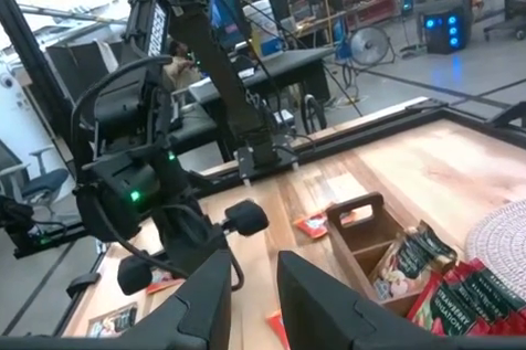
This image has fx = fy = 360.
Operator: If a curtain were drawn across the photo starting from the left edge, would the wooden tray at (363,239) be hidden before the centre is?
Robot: No.
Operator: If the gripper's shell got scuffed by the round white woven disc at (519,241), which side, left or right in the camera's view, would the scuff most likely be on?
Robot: Right.
